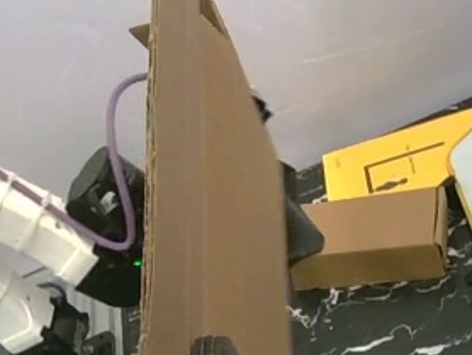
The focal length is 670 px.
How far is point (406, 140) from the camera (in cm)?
90.8
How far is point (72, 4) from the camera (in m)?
0.818
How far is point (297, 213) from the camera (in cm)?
53.4
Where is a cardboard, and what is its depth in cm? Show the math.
Location: (384, 238)
Opposite edges: (365, 198), (373, 282)
Apparent span = sqrt((373 - 365)**2 + (282 - 198)**2) = 84 px
Physical span ~ 10.3 cm
Distance from the camera = focal length * physical span / apparent span = 670 * 10.3 / 84 = 82.2 cm
